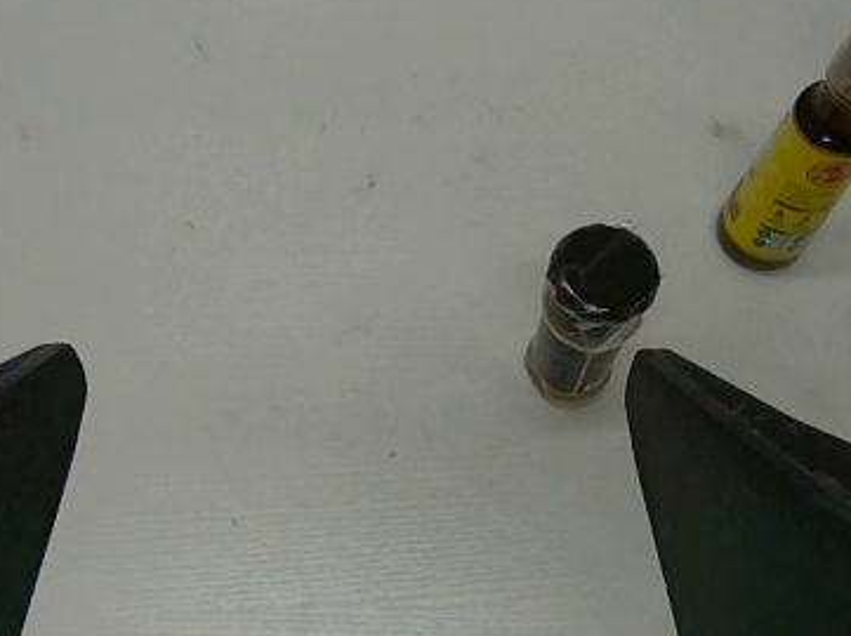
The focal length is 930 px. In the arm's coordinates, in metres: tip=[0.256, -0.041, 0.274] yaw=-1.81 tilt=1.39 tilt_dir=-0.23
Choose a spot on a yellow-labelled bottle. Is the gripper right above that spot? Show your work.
Yellow-labelled bottle: pixel (772, 213)
Spot straight below the gripper: (381, 612)
Gap right in the picture ≈ 0.173 m
Gap up in the picture ≈ 0.161 m
Picture right, in the arm's axes = (cos(yaw), sin(yaw)) = (cos(-1.81), sin(-1.81)) = (-0.237, -0.972)
Picture up, in the arm's axes = (-sin(yaw), cos(yaw)) = (0.972, -0.237)
Move = gap right × picture right + gap up × picture up = 0.173 × (-0.237, -0.972) + 0.161 × (0.972, -0.237) = (0.115, -0.206) m
Target = tip + move = (0.256, -0.041) + (0.115, -0.206) = (0.371, -0.247) m
Length of the move = √(0.115² + (-0.206)²) = 0.236 m
Lined up (within 0.02 m)? 0.236 ≥ 0.02, so no
